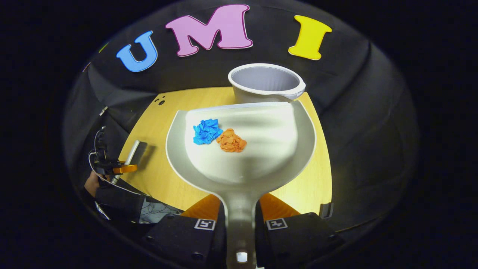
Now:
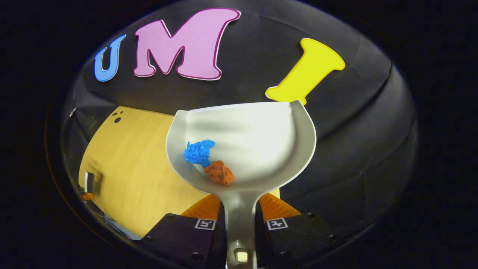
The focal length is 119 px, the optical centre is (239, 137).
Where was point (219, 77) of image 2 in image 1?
[251, 45]
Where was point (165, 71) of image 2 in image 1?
[207, 48]
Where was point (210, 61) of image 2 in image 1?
[242, 35]
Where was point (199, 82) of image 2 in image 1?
[237, 51]
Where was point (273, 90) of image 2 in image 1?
[293, 49]
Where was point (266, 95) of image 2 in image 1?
[289, 52]
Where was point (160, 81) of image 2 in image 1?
[203, 57]
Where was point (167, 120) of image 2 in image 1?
[210, 91]
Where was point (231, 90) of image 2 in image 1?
[263, 53]
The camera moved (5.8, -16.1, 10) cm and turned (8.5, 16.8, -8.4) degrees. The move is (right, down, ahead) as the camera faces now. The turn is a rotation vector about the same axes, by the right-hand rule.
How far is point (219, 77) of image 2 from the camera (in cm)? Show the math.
Match in image 1: (251, 45)
Lens distortion: too large to triangulate
Estimated depth ≈ 31.4 cm
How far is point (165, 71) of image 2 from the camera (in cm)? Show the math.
Match in image 1: (207, 48)
Lens distortion: too large to triangulate
Estimated depth ≈ 28.1 cm
